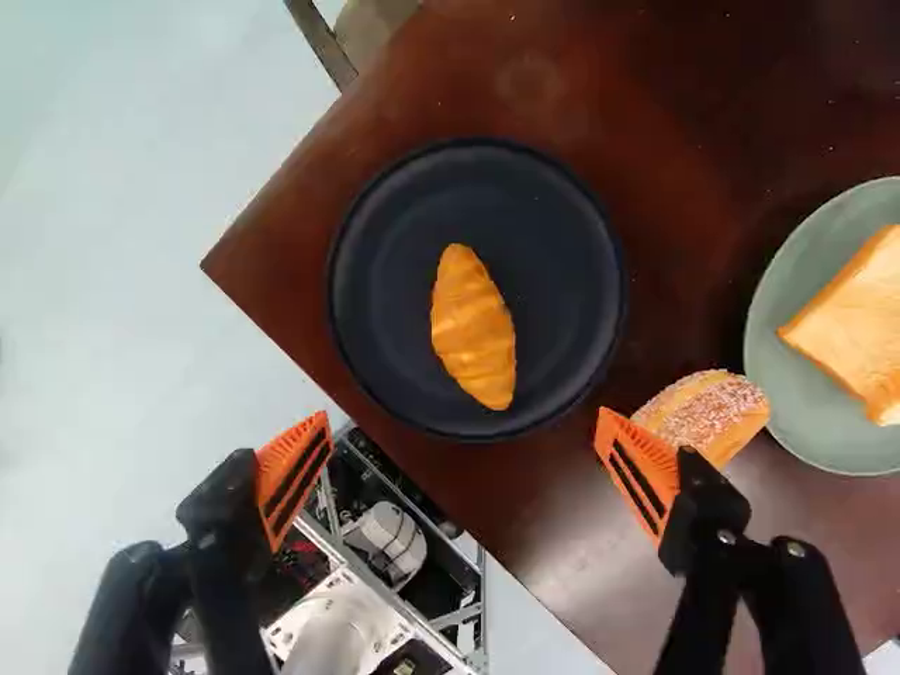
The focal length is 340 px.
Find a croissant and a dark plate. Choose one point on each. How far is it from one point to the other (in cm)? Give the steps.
Croissant: pixel (474, 326), depth ~ 26.3 cm
Dark plate: pixel (564, 227), depth ~ 28.4 cm
Gap across the image ~ 11.5 cm
Depth gap = 28.4 - 26.3 = 2.1 cm
Total distance = sqrt(gap across the image**2 + depth gap**2) = sqrt(11.5**2 + 2.1**2) = 11.7 cm
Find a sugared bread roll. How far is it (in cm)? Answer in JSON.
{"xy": [705, 411], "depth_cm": 25.6}
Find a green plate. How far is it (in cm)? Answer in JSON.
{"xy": [800, 290], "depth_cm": 28.0}
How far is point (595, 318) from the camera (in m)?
0.29
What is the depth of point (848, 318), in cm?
25.9
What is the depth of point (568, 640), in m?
1.24
